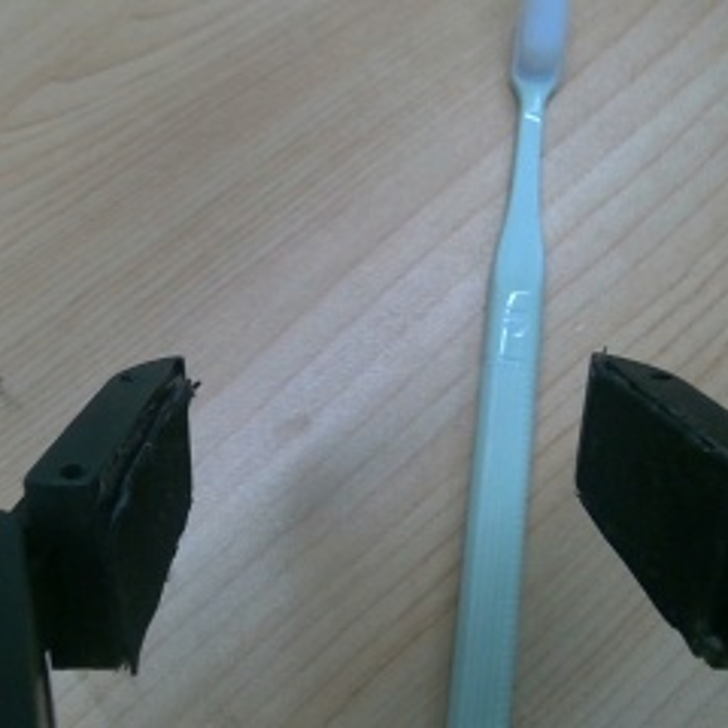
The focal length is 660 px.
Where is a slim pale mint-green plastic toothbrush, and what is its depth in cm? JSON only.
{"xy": [483, 674], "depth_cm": 13.9}
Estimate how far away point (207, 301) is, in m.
0.170
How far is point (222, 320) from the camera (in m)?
0.168
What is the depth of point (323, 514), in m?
0.155
